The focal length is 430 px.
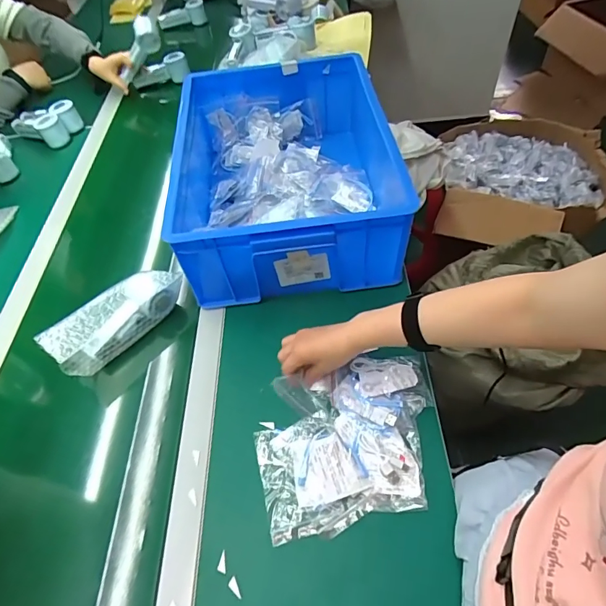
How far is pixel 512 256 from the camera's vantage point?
1047mm

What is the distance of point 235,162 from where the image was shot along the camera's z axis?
0.87 m

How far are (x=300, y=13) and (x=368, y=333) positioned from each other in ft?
3.36

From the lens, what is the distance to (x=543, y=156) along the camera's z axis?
1.40 m

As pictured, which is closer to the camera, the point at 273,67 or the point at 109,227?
the point at 273,67

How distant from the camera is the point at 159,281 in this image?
65.6 centimetres

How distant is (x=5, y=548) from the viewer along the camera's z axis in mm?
671

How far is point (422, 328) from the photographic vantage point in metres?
0.47

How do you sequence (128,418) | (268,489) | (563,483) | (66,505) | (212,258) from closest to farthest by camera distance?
(563,483) → (268,489) → (212,258) → (66,505) → (128,418)

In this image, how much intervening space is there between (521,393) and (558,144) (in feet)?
3.14

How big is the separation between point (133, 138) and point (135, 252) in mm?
439

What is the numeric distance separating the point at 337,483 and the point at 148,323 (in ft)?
1.23

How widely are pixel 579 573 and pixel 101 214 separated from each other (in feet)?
4.89

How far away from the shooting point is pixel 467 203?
125.6 centimetres

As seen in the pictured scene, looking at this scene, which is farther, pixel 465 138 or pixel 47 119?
pixel 465 138

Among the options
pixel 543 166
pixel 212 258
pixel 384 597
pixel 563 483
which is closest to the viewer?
pixel 563 483

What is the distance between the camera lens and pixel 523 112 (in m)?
2.30

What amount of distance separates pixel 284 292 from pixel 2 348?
45.6 cm

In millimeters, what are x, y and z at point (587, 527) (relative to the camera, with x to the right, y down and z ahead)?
(183, 144, 273)

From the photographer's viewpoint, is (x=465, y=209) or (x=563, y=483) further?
(x=465, y=209)

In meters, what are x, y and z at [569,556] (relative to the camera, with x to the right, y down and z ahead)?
(0.170, 0.162, 0.271)

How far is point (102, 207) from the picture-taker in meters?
1.39

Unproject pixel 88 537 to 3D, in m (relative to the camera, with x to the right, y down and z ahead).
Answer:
(-0.396, 0.431, 0.783)
